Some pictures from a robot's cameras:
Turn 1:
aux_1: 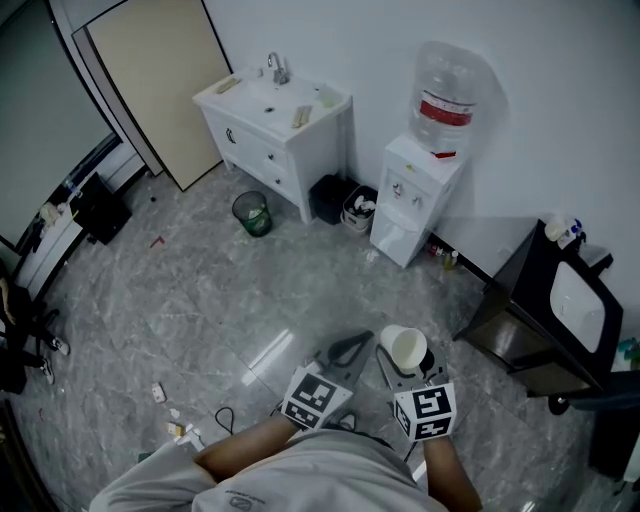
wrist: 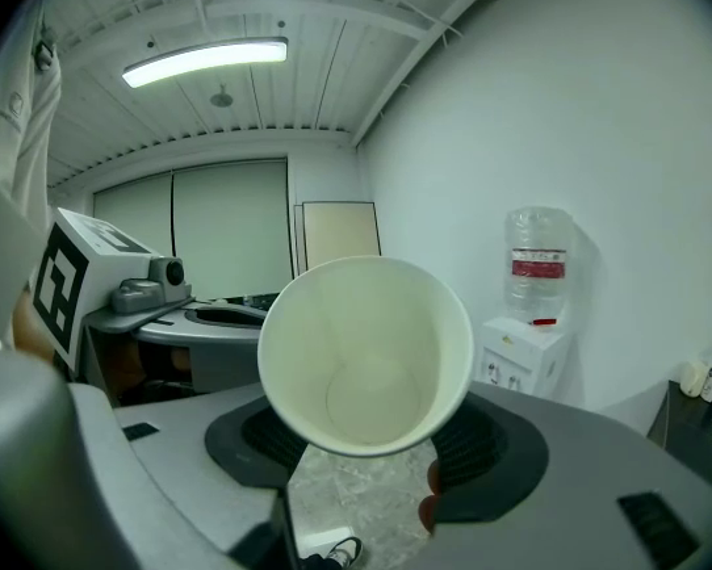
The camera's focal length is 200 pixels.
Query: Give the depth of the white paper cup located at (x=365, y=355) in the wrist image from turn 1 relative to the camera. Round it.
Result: 0.1 m
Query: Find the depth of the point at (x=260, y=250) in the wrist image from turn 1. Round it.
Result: 2.5 m
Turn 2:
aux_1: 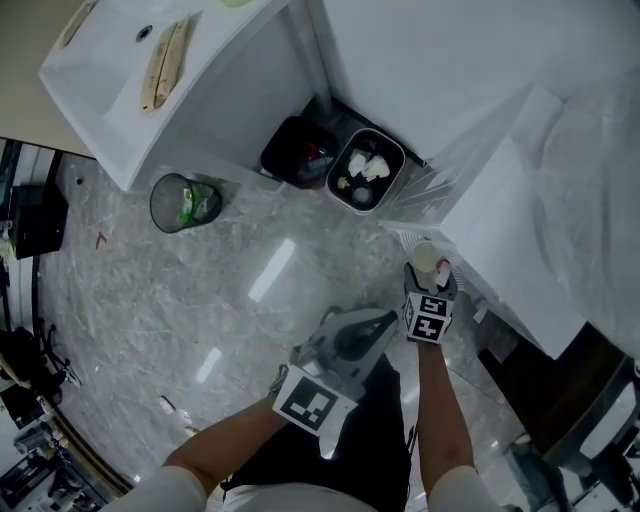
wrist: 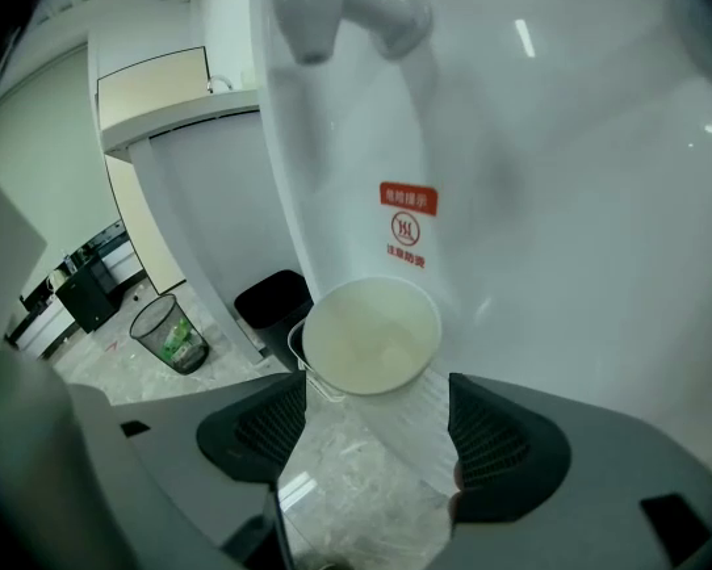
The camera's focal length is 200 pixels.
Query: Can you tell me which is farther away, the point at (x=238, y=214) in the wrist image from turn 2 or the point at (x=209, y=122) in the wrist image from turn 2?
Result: the point at (x=238, y=214) in the wrist image from turn 2
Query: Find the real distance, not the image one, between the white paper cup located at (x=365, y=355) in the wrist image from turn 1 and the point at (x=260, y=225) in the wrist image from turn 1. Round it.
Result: 2.8 m
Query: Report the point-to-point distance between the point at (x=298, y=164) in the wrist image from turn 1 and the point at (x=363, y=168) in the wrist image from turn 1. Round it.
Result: 0.9 m
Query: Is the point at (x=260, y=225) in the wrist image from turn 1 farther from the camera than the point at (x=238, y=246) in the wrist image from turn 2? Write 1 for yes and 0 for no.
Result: 1
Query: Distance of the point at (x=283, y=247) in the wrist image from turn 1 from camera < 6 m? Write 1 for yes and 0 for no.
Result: 1
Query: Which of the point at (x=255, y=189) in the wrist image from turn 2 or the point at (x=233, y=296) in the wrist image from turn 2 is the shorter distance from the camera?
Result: the point at (x=255, y=189) in the wrist image from turn 2
